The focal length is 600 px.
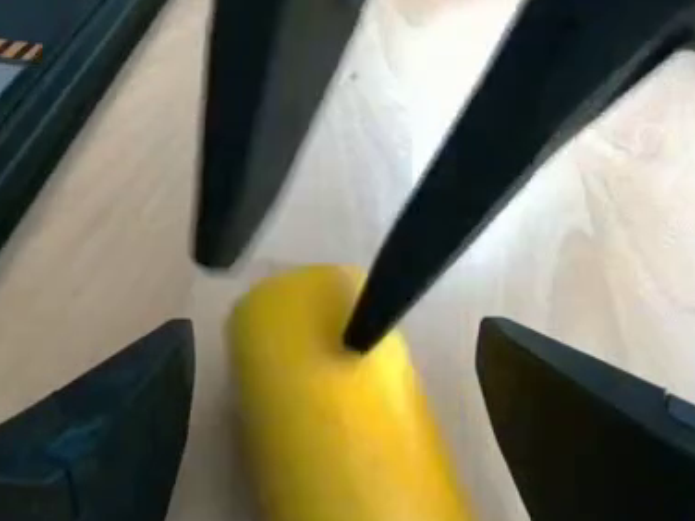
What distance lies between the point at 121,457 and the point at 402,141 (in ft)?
0.42

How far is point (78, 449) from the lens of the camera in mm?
60

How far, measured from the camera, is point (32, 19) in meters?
1.60

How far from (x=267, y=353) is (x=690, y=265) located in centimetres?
11.4

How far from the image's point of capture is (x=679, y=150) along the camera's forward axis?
0.19 metres

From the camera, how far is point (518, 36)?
0.230 ft

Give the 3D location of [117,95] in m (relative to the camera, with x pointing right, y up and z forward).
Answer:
(-0.071, 0.051, 0.178)

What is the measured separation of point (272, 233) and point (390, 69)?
0.09 m

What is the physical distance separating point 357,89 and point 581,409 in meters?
0.14

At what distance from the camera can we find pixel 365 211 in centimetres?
15.5

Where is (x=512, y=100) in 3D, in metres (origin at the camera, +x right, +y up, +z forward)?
(0.019, 0.018, 0.072)

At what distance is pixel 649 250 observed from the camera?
15.7 centimetres

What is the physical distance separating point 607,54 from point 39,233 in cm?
12.4

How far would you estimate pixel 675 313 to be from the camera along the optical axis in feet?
0.47

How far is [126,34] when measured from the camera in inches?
7.78

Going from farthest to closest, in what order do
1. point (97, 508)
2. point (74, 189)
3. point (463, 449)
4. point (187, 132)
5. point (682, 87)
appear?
point (682, 87) > point (187, 132) > point (74, 189) > point (463, 449) > point (97, 508)

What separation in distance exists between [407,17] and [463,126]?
17.1 cm

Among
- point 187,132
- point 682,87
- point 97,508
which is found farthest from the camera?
point 682,87

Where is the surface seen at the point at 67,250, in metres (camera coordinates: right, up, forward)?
(-0.066, 0.002, 0.135)

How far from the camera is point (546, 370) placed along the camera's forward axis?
0.286 feet

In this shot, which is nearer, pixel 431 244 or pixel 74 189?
pixel 431 244

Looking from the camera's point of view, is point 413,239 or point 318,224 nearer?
point 413,239

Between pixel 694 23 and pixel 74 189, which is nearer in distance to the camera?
pixel 694 23
